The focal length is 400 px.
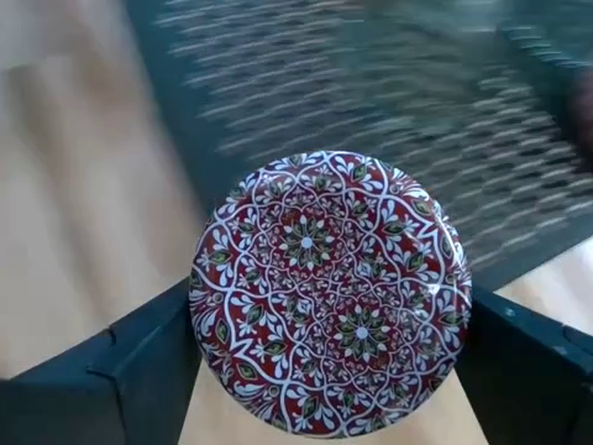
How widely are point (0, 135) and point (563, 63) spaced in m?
0.36

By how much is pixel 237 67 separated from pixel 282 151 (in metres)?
0.04

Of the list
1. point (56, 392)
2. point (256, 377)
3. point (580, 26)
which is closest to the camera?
point (56, 392)

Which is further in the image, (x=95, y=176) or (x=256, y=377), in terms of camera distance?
(x=95, y=176)

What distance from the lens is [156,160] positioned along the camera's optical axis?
29.9 cm

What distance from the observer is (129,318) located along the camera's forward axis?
0.08 meters

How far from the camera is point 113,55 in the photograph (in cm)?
32.2

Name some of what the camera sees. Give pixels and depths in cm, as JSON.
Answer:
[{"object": "perforated black box", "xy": [408, 113], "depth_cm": 17.3}]

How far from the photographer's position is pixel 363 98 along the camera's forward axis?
0.17 meters

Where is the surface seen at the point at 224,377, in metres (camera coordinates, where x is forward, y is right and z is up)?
(0.083, -0.015, -0.032)

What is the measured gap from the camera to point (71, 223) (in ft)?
0.91

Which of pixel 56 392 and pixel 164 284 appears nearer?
pixel 56 392

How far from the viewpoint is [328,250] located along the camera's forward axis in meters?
0.09

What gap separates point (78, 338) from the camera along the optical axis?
257 millimetres

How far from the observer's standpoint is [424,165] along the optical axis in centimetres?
16.6

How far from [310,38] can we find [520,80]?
0.320 feet

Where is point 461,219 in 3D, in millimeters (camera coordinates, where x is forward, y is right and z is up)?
(160, 65, 1)

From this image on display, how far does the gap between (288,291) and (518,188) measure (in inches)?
4.99
